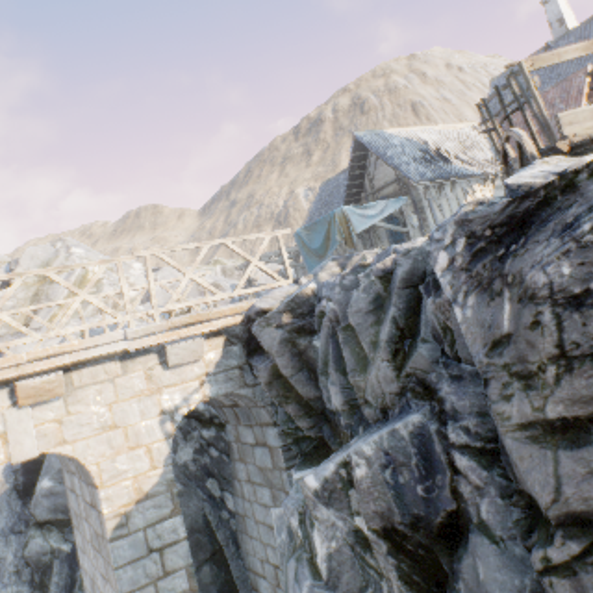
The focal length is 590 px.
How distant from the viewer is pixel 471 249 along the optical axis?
561 centimetres

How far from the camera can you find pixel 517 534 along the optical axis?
5437mm

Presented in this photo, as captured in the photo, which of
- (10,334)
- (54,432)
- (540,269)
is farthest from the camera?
(10,334)

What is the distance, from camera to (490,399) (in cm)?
543

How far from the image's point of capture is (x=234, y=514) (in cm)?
1313

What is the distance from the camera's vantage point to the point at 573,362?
467cm

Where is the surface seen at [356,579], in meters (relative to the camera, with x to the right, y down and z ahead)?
(0.66, 3.06, 7.05)

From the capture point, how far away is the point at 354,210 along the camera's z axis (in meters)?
21.1

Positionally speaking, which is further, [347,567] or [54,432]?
[54,432]

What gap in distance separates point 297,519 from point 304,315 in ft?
9.04

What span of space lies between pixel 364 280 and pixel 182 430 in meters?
7.42

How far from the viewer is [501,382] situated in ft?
17.4

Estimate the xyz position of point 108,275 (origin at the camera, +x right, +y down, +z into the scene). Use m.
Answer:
(-9.96, -1.31, 31.19)

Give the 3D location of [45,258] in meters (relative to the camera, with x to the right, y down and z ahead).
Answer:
(-13.47, -2.21, 31.43)

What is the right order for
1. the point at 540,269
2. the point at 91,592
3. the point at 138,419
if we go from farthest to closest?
the point at 91,592, the point at 138,419, the point at 540,269

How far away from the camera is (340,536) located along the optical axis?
281 inches

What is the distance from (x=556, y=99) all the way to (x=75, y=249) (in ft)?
81.6

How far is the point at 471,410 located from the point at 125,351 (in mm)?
5510

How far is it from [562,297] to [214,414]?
363 inches

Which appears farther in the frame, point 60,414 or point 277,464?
point 277,464

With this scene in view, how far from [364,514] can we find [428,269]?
276cm

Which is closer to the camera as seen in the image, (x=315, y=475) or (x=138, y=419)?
(x=315, y=475)

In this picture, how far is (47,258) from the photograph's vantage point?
103 feet
